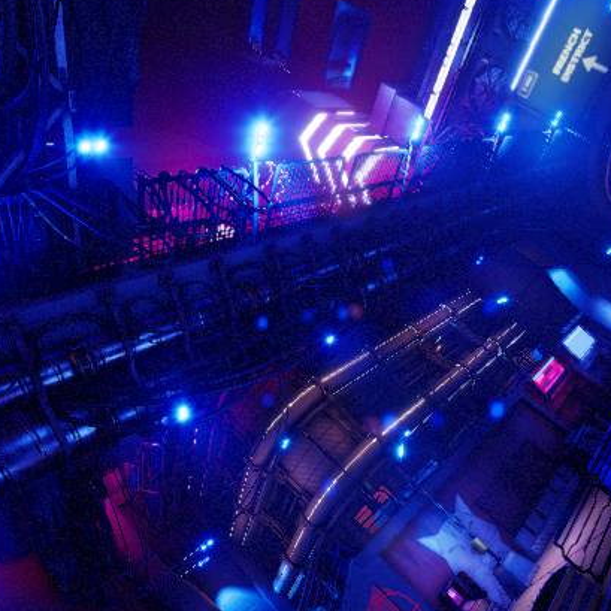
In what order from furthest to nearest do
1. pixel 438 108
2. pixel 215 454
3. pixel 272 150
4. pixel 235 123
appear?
pixel 235 123, pixel 272 150, pixel 438 108, pixel 215 454

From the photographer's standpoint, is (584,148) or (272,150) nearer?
(584,148)

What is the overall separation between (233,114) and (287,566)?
177 feet

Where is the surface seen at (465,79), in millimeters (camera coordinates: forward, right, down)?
(40544, 13467, -18313)

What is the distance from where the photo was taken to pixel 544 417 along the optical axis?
2166 cm

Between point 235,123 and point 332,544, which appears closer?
point 332,544

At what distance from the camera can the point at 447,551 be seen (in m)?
15.2

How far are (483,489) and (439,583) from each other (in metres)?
4.66

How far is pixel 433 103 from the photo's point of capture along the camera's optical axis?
134 ft

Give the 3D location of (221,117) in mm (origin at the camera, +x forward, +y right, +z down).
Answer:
(65039, -9884, -23014)

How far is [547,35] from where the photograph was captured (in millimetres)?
32505

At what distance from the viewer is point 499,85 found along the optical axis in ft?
126

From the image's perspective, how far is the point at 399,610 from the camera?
13206 mm

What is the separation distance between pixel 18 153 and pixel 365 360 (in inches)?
877

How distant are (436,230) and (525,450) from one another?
34.9 ft

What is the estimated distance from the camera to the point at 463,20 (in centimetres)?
3749

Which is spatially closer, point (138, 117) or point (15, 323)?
point (15, 323)

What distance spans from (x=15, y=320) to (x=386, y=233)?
536 inches

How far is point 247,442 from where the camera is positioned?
28097 millimetres

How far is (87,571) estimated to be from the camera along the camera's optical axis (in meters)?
21.2

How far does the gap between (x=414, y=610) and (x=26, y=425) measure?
11592 millimetres

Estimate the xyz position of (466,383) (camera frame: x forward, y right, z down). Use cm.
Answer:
(3086, 1101, 536)

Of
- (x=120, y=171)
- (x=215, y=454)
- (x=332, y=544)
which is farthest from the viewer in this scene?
(x=215, y=454)
